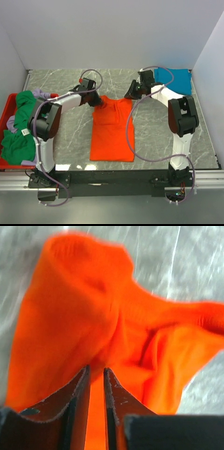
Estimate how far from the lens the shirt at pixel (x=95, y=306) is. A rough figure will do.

16 centimetres.

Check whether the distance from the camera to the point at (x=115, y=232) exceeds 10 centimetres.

Yes.

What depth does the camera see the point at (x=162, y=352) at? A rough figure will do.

22 centimetres.

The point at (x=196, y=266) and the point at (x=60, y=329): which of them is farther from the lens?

The point at (x=196, y=266).

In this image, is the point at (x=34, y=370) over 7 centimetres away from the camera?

Yes.

